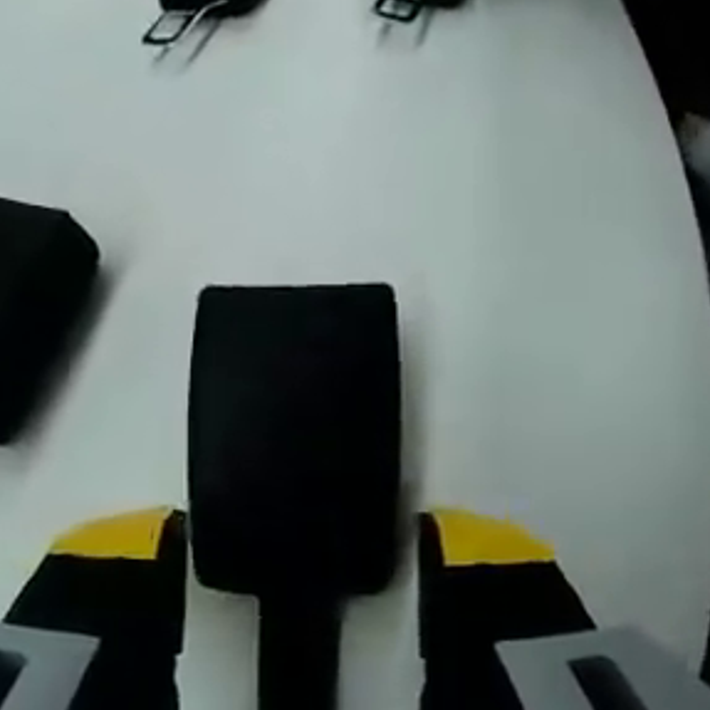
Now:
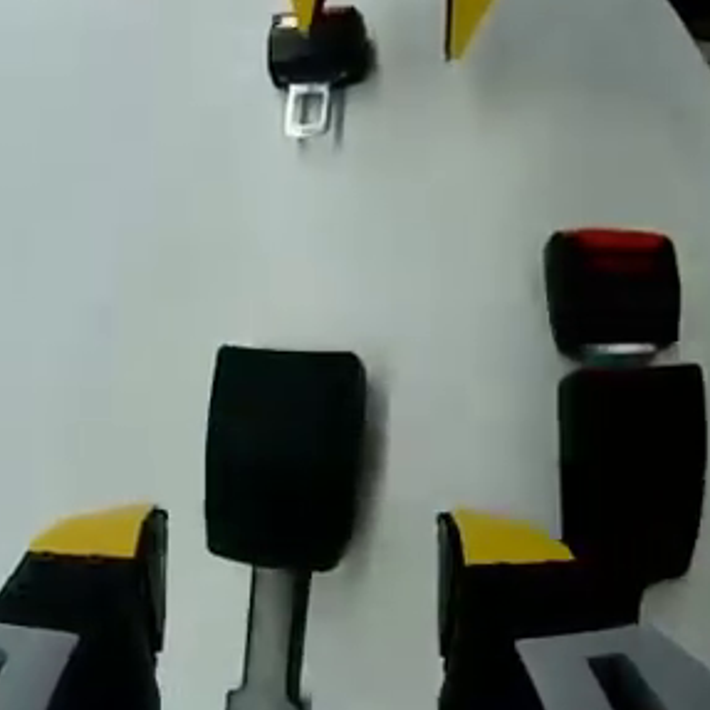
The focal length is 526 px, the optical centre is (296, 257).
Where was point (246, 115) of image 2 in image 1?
[131, 29]
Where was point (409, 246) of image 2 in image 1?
[212, 154]
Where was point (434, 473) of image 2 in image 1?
[138, 384]
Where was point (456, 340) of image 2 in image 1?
[217, 250]
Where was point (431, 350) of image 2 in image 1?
[188, 254]
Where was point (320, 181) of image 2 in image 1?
[161, 88]
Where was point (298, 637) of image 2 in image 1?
out of view
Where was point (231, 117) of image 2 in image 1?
[118, 29]
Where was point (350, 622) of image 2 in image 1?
[7, 520]
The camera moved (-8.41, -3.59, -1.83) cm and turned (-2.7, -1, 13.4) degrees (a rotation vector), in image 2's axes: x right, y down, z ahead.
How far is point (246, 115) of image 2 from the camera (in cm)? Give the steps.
Same point in image 1: (131, 29)
Lens distortion: too large to triangulate
Estimated depth ~ 26.5 cm
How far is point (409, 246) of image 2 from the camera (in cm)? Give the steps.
Same point in image 1: (212, 154)
Lens distortion: small
With the camera's turn undone = (212, 154) rotated by (2.7, 1, -13.4) degrees = (196, 150)
Parallax in x = 196 - 409 = -213 px
Pixels from centre = 196 - 296 = -100 px
Depth = (focal length * move right - pixels from centre * move ahead) / parallax = (526 * (-8.41) - (-100) * (-1.83)) / (-213) = (-4423.66 - 183) / (-213) = -4606.66 / (-213) = 21.6 cm
